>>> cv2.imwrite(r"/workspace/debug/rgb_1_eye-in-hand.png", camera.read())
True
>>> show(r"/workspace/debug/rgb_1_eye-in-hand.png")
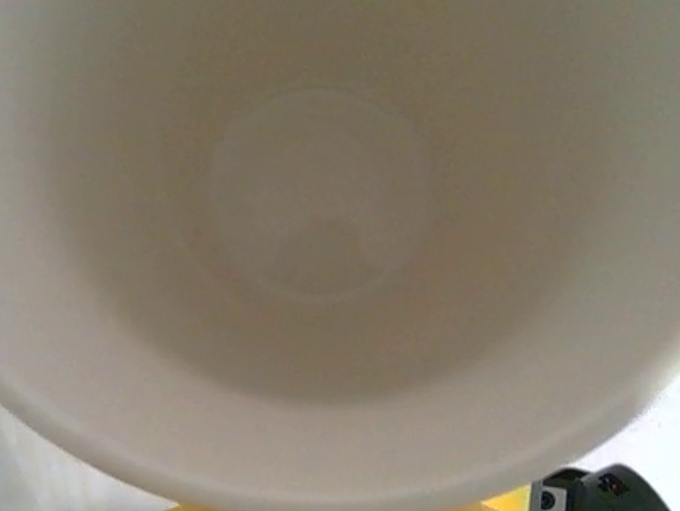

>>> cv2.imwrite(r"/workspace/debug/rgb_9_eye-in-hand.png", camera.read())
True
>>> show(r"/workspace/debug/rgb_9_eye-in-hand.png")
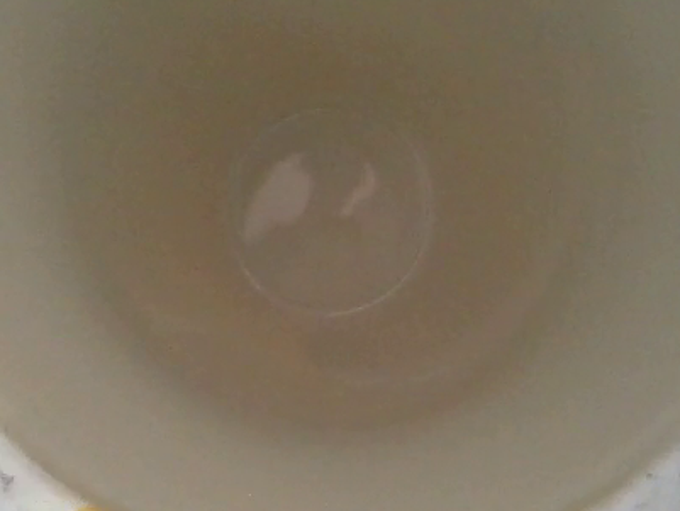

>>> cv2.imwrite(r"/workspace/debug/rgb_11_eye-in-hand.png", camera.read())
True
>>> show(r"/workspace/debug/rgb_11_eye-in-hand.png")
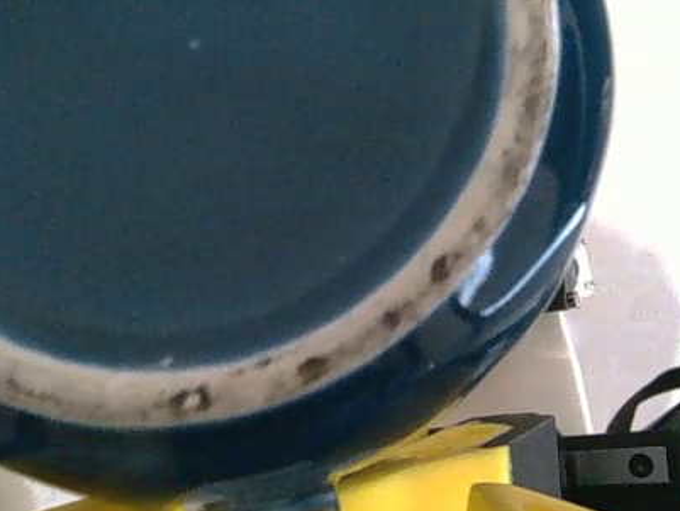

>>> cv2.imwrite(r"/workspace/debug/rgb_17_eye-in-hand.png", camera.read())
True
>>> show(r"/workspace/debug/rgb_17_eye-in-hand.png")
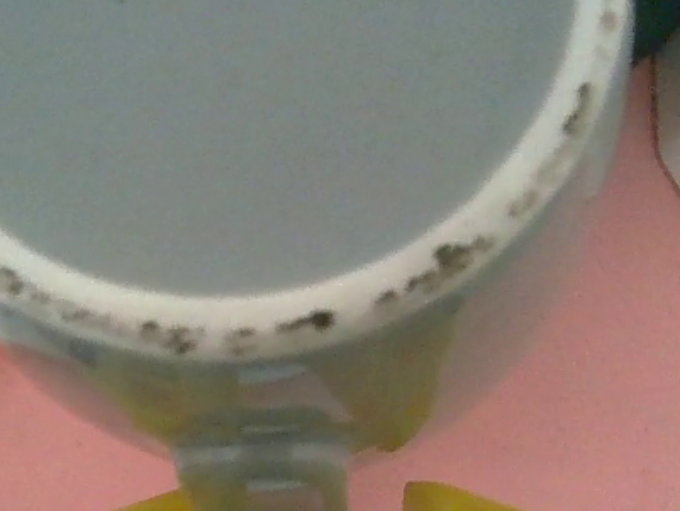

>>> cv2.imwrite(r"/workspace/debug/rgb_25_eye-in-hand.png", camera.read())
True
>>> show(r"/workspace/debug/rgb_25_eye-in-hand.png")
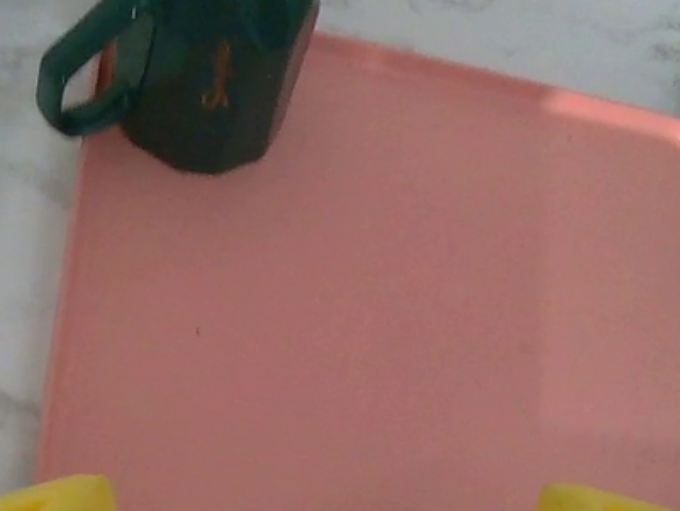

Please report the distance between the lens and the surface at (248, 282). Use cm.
30.4 cm.

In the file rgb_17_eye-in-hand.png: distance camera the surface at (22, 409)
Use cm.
Looks like 13.5 cm.

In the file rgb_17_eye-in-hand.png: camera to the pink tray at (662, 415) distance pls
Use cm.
13.9 cm or so.

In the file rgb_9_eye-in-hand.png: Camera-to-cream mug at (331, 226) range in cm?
It's roughly 14.3 cm from the lens.

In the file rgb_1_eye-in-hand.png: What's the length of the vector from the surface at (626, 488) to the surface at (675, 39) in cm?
About 22.8 cm.

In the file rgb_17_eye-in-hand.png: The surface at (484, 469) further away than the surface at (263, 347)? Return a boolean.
True

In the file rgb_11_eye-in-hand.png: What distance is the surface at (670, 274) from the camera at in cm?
Depth: 52.8 cm.

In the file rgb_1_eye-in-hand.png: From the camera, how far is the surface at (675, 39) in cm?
Close to 7.2 cm.

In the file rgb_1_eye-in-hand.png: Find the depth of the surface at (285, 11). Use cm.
The depth is 11.3 cm.

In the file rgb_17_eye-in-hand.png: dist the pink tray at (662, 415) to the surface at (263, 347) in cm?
About 12.4 cm apart.

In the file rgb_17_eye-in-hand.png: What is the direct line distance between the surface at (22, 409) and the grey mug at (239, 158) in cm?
Around 11.6 cm.

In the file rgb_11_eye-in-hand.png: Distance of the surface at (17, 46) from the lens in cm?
Maybe 6.0 cm.

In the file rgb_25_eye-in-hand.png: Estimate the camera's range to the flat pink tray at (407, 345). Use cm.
Its depth is about 31.9 cm.

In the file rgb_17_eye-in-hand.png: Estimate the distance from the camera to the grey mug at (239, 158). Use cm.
Somewhere near 4.4 cm.

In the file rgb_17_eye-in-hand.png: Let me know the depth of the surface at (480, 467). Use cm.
Estimated at 13.6 cm.

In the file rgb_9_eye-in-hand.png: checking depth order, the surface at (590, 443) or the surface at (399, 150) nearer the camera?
Closer: the surface at (590, 443)

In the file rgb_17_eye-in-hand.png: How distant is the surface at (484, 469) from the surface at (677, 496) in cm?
About 4.0 cm.

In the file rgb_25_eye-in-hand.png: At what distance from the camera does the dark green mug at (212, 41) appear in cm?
25.1 cm.

